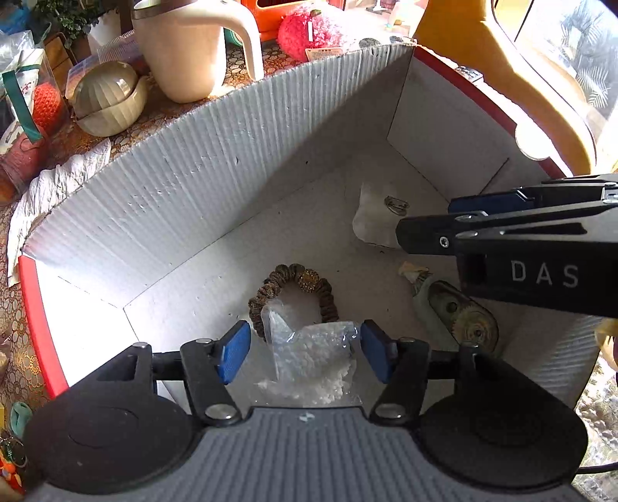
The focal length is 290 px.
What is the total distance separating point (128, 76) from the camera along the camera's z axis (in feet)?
0.712

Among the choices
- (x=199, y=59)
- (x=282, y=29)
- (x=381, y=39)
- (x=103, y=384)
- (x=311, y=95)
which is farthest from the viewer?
(x=381, y=39)

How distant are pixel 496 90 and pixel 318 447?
83.3 centimetres

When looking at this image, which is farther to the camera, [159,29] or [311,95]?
[159,29]

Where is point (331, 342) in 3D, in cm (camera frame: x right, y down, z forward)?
(1.4, 4.6, 15.1)

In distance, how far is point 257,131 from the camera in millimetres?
154

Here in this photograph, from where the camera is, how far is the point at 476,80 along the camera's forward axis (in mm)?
290

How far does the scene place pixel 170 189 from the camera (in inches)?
5.68

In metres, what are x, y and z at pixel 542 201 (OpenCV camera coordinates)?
(0.130, -0.031, 0.118)

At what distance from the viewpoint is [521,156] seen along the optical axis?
13.9cm

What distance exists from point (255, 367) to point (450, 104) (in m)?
0.224

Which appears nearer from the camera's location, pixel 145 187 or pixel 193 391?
pixel 193 391

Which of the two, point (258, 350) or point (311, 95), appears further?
point (258, 350)

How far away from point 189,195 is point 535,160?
215mm

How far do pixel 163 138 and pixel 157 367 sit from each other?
0.102 metres

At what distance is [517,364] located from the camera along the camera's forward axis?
0.462 feet

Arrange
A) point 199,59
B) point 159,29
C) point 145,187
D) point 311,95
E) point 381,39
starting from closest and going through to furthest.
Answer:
point 145,187, point 311,95, point 159,29, point 199,59, point 381,39

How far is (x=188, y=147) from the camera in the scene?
0.434ft

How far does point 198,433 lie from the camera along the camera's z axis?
1.95 inches

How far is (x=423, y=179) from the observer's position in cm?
23.5

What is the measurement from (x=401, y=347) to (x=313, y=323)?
8.7cm

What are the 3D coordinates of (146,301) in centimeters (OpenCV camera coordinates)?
(-11.9, 3.3, 19.0)

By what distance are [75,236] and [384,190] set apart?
0.199 m
